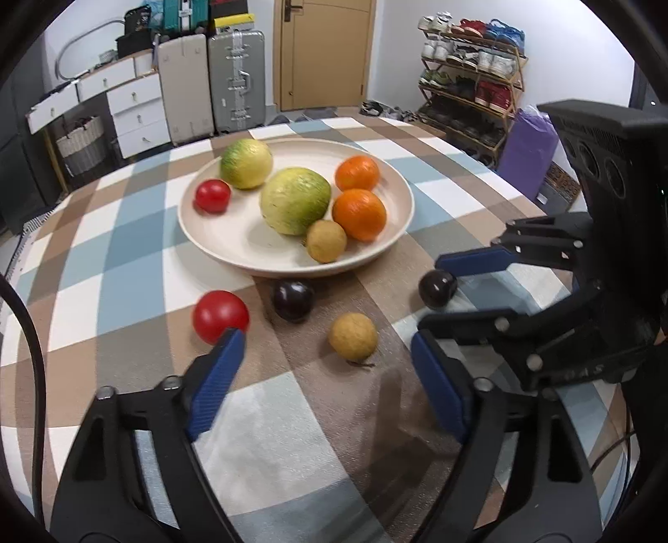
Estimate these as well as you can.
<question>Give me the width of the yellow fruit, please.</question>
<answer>1.0 in</answer>
